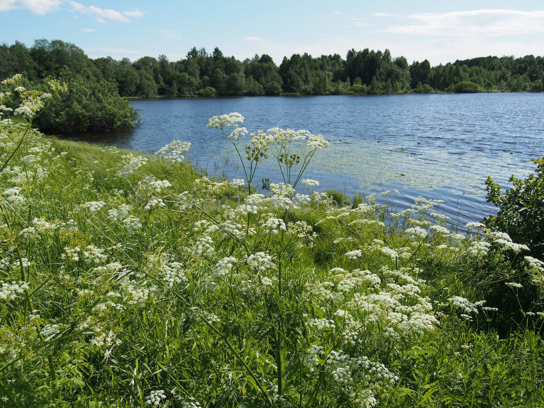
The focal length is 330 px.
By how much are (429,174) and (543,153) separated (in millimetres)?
8565

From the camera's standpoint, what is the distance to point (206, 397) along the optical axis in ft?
8.59

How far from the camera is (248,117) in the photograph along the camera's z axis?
4272cm

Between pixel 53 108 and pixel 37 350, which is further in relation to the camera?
pixel 53 108

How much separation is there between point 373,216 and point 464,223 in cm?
423

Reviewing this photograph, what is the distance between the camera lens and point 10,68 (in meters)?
54.6

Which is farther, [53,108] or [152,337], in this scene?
[53,108]

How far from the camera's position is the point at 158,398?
2.25 m

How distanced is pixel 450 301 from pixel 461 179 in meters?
13.7

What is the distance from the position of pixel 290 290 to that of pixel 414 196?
38.4 feet

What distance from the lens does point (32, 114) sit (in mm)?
3094

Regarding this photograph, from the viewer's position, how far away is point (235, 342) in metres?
3.05

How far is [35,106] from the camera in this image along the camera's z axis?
3059 mm

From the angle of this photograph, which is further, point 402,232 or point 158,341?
point 402,232

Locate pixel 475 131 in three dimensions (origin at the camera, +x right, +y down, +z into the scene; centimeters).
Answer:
(1704, -608, 2767)

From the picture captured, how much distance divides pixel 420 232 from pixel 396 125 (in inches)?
1262

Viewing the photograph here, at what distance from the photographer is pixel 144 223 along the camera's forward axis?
541cm

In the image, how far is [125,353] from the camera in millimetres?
3166

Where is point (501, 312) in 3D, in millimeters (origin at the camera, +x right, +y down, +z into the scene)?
(3326, 1578, 4785)

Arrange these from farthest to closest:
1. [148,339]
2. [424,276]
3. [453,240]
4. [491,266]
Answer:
[453,240] > [424,276] > [491,266] > [148,339]

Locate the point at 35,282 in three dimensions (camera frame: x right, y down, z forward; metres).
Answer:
(-2.49, 0.83, 3.48)

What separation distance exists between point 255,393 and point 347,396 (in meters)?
0.82

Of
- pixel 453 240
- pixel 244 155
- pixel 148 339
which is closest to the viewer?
pixel 148 339
